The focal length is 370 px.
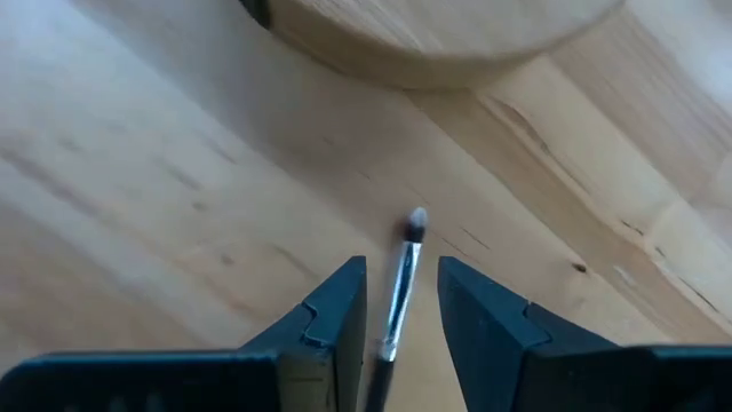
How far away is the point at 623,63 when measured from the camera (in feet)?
0.42

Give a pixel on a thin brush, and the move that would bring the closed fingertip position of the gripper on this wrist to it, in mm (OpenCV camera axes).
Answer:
(400, 275), offset (-1, 4, 13)

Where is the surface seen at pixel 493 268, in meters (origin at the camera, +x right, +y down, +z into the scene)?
(0.042, 0.021, 0.128)

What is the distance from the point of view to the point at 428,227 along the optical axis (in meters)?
0.12

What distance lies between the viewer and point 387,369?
0.12m

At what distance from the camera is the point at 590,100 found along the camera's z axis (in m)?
0.13

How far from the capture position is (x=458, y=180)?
122 millimetres

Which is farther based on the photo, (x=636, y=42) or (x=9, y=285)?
(x=636, y=42)

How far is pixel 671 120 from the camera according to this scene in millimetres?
134

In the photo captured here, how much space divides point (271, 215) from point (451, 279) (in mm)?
57

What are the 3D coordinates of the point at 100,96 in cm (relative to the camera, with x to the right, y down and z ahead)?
(-7.5, -3.1, 10.2)

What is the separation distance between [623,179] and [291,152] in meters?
0.12

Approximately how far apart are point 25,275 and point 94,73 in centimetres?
6.0

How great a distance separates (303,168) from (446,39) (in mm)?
54

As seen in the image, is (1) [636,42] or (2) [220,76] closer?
(2) [220,76]

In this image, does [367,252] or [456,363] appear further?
[367,252]

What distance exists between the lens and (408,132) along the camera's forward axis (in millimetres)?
118

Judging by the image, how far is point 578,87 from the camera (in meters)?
0.13
